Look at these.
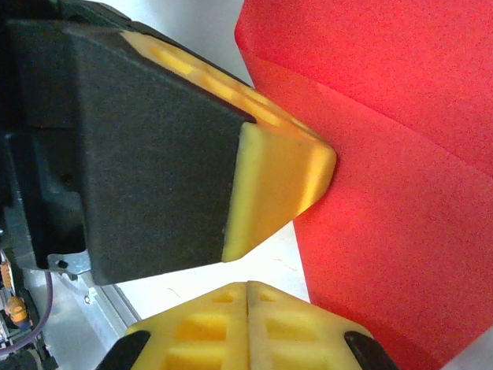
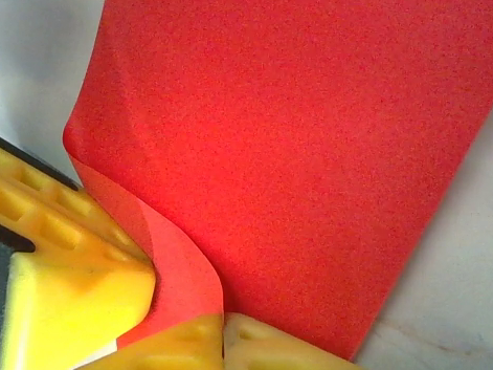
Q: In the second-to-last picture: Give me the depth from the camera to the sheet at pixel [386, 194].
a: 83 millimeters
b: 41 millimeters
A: a
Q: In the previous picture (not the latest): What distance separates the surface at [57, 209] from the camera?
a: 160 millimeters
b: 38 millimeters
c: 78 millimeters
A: c
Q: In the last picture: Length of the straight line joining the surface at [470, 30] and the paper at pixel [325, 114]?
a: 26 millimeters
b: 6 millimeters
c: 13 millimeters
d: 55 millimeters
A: a
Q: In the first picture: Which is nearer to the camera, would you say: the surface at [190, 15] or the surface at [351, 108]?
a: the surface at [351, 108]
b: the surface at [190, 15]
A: a
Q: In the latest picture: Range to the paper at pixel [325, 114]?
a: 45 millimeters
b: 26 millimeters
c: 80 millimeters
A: c
